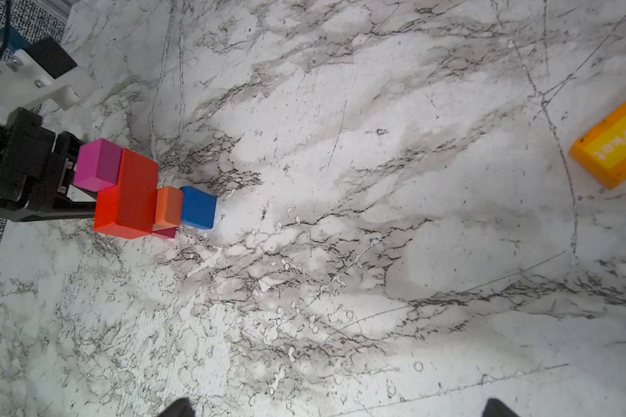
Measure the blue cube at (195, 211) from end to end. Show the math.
Actual size ≈ 3.2 cm
Edge pixels: (193, 227), (199, 190)
Apparent size = √((199 - 193)² + (227 - 190)²) = 37 px
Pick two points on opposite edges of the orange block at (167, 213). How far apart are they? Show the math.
Actual size ≈ 3.3 cm
Edge pixels: (166, 228), (170, 187)
Apparent size = √((170 - 166)² + (228 - 187)²) = 41 px
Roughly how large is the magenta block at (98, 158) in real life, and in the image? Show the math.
Actual size ≈ 3.7 cm
Edge pixels: (93, 190), (102, 139)
Apparent size = √((102 - 93)² + (190 - 139)²) = 52 px
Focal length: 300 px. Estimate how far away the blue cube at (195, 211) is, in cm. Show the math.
Depth = focal length · actual size / apparent size = 300 · 3.2 / 37 = 25.9 cm
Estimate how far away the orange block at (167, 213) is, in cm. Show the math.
Depth = focal length · actual size / apparent size = 300 · 3.3 / 41 = 24.1 cm
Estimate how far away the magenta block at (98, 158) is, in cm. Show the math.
Depth = focal length · actual size / apparent size = 300 · 3.7 / 52 = 21.3 cm
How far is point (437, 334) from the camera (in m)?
0.178
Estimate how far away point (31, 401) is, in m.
0.364
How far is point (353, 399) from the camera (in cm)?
19.3
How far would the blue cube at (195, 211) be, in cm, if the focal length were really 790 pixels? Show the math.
Depth = focal length · actual size / apparent size = 790 · 3.2 / 37 = 68.3 cm
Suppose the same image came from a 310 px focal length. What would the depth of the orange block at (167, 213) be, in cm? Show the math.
Depth = focal length · actual size / apparent size = 310 · 3.3 / 41 = 25.0 cm
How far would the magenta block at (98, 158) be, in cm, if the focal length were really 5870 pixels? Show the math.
Depth = focal length · actual size / apparent size = 5870 · 3.7 / 52 = 417.7 cm
